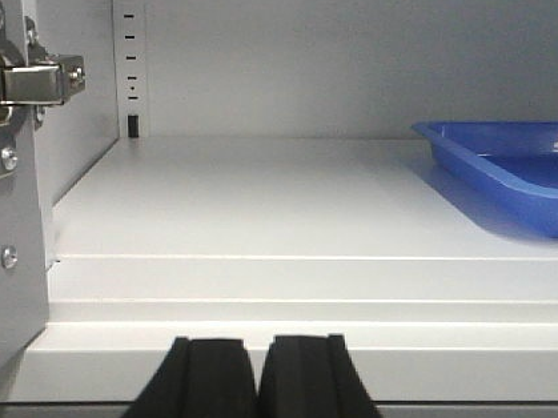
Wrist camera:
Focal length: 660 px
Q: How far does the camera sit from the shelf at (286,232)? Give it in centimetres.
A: 38.2 centimetres.
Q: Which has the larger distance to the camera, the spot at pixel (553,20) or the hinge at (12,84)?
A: The spot at pixel (553,20).
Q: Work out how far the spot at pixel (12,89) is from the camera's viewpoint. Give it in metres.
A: 0.226 metres.
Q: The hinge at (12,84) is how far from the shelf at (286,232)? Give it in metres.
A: 0.193 metres.
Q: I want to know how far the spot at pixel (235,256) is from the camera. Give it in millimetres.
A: 344 millimetres.
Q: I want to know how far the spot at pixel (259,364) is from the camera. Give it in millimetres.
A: 257 millimetres.
